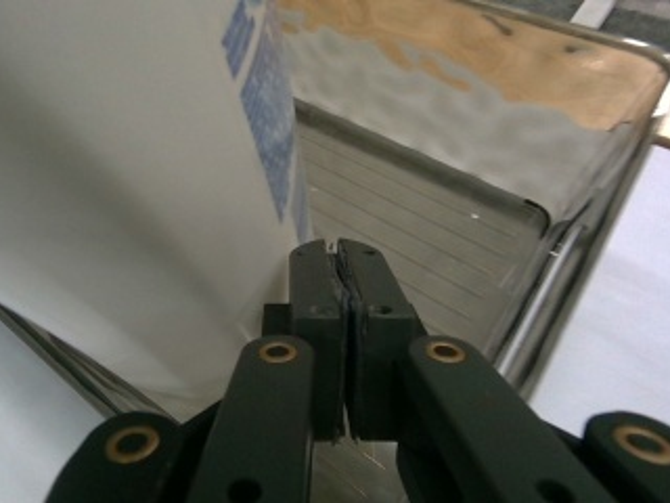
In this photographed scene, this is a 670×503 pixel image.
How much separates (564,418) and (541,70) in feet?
0.372

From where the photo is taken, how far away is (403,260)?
184 mm

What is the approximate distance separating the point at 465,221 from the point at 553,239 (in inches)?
1.46

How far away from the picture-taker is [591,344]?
16.8 centimetres

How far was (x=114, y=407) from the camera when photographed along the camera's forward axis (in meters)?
0.159

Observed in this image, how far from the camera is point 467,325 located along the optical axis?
0.562ft

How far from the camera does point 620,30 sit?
1172mm

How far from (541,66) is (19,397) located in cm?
21.8

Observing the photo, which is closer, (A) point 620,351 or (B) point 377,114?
(A) point 620,351

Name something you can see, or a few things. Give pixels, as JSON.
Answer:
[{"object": "white bottle", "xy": [59, 135]}]

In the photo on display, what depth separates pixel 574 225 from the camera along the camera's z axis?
0.141 m

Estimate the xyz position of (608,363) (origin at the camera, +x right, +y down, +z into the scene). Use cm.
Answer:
(9.3, 3.8, 16.5)

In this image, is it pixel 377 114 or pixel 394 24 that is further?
pixel 377 114

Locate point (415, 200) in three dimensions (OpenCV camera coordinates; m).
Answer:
(0.034, -0.022, 0.197)

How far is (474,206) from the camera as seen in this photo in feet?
0.638

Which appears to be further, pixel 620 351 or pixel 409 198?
pixel 409 198

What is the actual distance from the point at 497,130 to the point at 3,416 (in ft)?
0.703

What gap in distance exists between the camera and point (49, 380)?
164 mm
